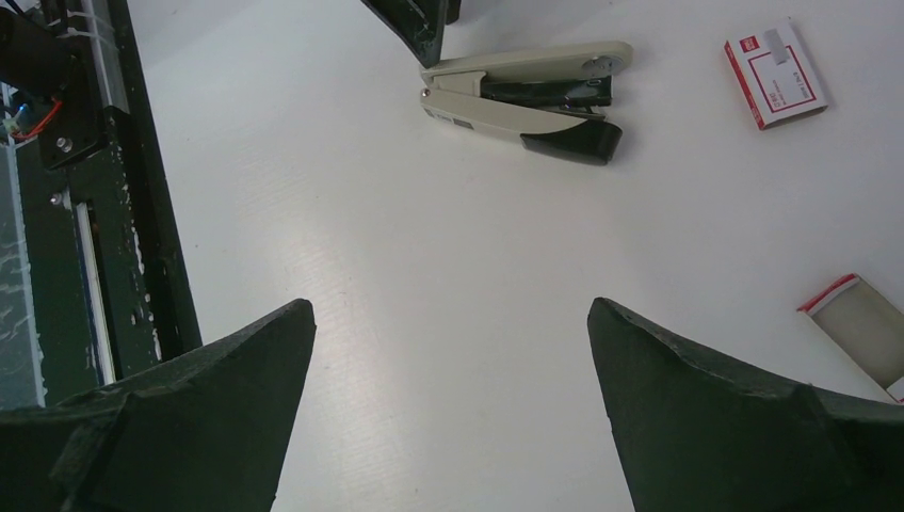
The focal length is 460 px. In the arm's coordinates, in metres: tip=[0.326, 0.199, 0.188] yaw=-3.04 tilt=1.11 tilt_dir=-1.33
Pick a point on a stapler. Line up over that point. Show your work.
Stapler: at (526, 96)
Where the gripper would land: (517, 329)
Gap right in the image ≈ 0.012 m
Gap up in the image ≈ 0.168 m
Image right, in the arm's axes = (cos(yaw), sin(yaw)) = (cos(-3.04), sin(-3.04)) = (-0.995, -0.101)
Image up, in the arm's axes = (-sin(yaw), cos(yaw)) = (0.101, -0.995)
Move = gap right × image right + gap up × image up = 0.012 × (-0.995, -0.101) + 0.168 × (0.101, -0.995) = (0.005, -0.168) m
Goal = tip + move = (0.326, 0.199) + (0.005, -0.168) = (0.331, 0.031) m
Distance to move = √(0.005² + (-0.168)²) = 0.168 m
Lined up before moving (within 0.02 m)? 0.168 ≥ 0.02, so no
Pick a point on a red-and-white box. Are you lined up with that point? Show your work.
Red-and-white box: at (767, 56)
Where the gripper would land: (517, 329)
Gap right in the image ≈ 0.173 m
Gap up in the image ≈ 0.178 m
Image right, in the arm's axes = (cos(yaw), sin(yaw)) = (cos(-3.04), sin(-3.04)) = (-0.995, -0.101)
Image up, in the arm's axes = (-sin(yaw), cos(yaw)) = (0.101, -0.995)
Move = gap right × image right + gap up × image up = 0.173 × (-0.995, -0.101) + 0.178 × (0.101, -0.995) = (-0.154, -0.195) m
Goal = tip + move = (0.326, 0.199) + (-0.154, -0.195) = (0.172, 0.004) m
Distance to move = √((-0.154)² + (-0.195)²) = 0.248 m
Lined up (within 0.02 m)? 0.248 ≥ 0.02, so no
